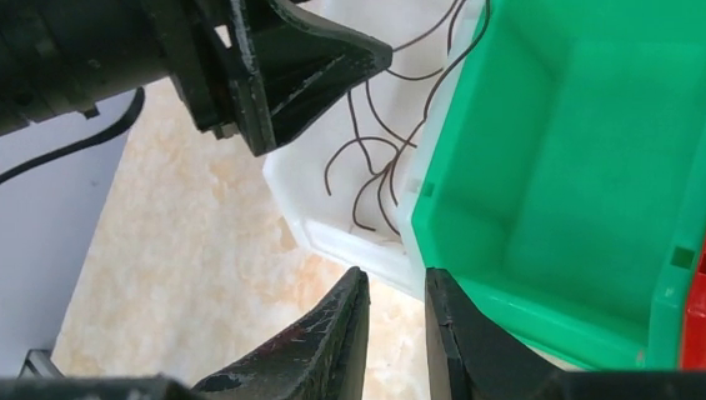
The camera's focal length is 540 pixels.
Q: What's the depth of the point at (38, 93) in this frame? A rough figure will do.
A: Close to 0.20 m.
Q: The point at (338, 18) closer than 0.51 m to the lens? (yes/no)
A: yes
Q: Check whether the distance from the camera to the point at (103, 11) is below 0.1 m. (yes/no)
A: no
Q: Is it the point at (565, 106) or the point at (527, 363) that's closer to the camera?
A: Going with the point at (527, 363).
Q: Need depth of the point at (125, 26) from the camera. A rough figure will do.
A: I'd say 0.20 m.
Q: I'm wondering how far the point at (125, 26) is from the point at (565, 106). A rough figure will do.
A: About 0.22 m.
